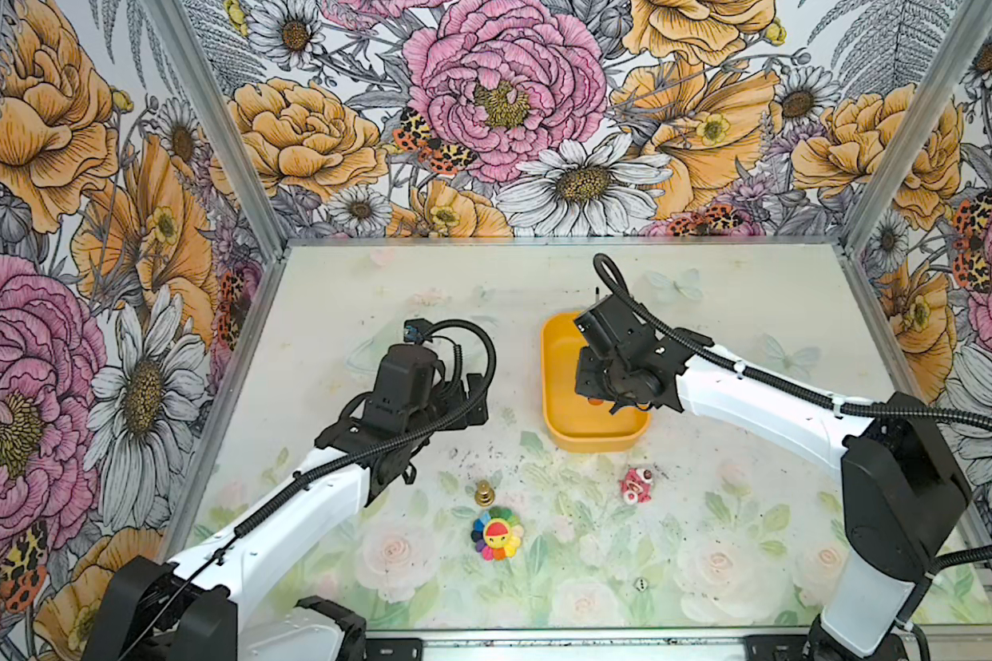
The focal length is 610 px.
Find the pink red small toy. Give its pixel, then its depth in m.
(635, 484), 0.864 m
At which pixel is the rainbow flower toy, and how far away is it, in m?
(497, 532), 0.851 m
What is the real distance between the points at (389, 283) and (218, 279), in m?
0.294
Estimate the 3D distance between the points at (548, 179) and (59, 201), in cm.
74.2
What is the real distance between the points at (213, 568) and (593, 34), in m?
0.857
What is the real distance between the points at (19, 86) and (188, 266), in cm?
36.5
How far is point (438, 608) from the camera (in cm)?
80.4
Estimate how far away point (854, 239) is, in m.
1.257
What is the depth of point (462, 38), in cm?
95.8
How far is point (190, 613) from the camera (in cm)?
40.9
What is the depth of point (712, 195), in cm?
120.0
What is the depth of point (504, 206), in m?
1.211
